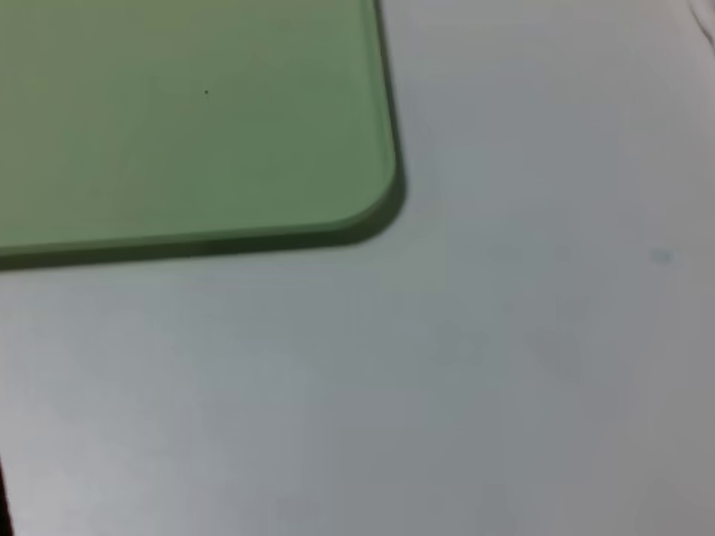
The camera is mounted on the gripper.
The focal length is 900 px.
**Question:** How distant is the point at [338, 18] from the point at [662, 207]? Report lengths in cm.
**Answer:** Best guess: 18.0 centimeters.

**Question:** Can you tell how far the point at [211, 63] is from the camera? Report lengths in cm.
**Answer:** Depth: 43.6 centimeters.

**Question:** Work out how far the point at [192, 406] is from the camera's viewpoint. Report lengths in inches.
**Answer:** Approximately 14.2 inches.

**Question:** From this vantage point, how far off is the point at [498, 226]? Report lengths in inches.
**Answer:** It's about 15.9 inches away.

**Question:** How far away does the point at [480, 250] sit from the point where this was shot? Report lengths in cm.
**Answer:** Around 39.8 centimeters.

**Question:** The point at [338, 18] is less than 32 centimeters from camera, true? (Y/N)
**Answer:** N.

